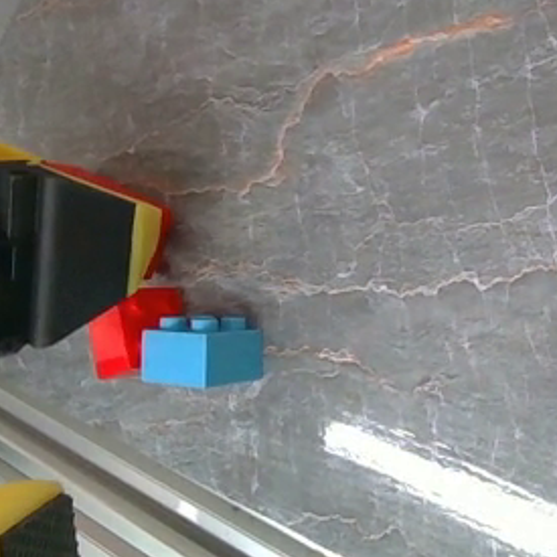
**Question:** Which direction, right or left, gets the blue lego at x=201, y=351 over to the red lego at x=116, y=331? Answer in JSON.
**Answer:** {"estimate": "left"}

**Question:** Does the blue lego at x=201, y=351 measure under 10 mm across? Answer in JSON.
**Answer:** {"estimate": false}

